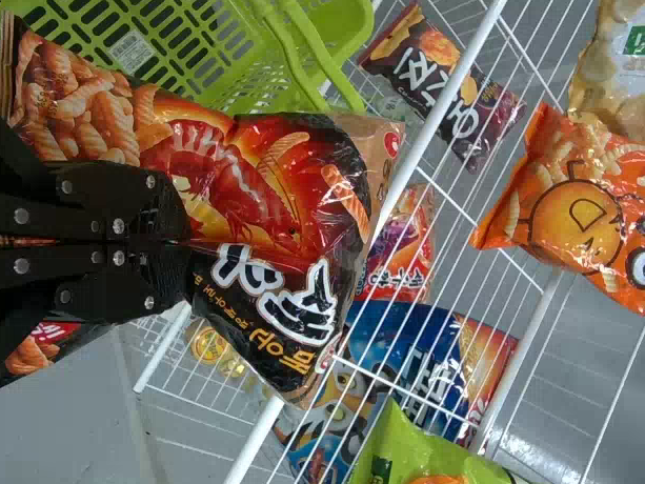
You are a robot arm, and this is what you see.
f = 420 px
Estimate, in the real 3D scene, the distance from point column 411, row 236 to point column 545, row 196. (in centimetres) 20.0 cm
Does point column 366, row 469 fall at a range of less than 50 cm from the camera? Yes
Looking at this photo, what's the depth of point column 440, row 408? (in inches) 15.6 in
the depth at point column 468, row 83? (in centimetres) 59.4 cm
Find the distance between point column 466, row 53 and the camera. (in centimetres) 34.4 cm
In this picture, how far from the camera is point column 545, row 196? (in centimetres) 35.6 cm
